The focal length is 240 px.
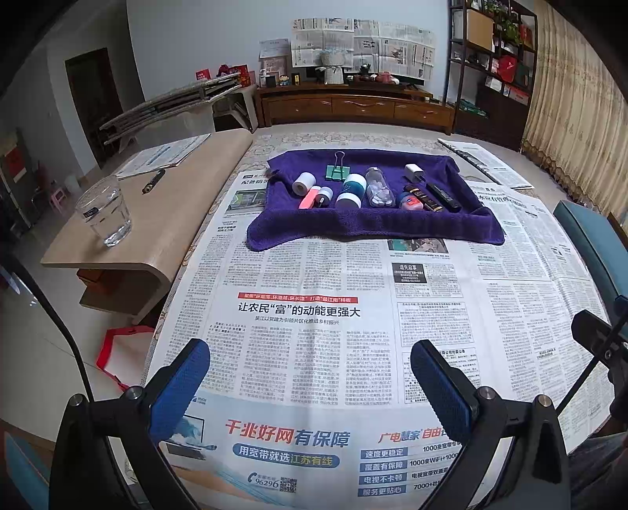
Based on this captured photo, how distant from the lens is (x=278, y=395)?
0.654 ft

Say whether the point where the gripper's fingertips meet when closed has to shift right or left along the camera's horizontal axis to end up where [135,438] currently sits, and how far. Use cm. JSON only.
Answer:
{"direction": "left", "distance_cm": 4.9}

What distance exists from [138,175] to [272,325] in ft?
1.664

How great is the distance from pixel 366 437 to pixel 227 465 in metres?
0.127

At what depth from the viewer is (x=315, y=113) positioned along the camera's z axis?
1798mm

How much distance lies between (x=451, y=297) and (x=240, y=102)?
2.208m

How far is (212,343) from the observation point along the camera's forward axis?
0.235 meters

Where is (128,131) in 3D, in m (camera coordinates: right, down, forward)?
(-1.161, -0.905, 1.004)

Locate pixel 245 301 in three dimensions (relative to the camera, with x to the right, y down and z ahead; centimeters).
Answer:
(-7.3, 3.2, 26.5)

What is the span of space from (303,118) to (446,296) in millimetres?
2155

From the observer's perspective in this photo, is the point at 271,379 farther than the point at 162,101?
No

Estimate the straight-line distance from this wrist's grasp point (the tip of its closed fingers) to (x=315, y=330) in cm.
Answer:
11.1

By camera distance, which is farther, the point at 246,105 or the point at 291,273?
the point at 246,105

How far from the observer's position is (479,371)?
19.1cm

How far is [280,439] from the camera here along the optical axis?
0.569 feet

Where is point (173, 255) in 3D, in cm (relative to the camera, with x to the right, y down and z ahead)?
(-18.9, -2.4, 29.4)

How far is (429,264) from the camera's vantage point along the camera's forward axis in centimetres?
28.3

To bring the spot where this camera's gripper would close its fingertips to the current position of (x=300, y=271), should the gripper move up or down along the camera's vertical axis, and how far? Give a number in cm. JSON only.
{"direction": "up", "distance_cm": 3.7}

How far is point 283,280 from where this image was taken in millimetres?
282

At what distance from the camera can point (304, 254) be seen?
0.996ft

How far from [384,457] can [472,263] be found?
266 mm

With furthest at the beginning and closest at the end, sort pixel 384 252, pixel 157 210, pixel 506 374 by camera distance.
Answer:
pixel 157 210 > pixel 384 252 > pixel 506 374

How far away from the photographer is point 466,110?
1581mm

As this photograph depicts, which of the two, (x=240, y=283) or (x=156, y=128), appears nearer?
(x=240, y=283)

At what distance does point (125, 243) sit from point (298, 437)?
13.47 inches

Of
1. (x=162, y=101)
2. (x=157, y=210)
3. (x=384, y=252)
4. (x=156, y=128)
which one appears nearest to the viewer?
(x=384, y=252)

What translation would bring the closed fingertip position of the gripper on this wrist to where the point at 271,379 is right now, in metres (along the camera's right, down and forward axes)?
(-0.036, 0.065, 0.079)
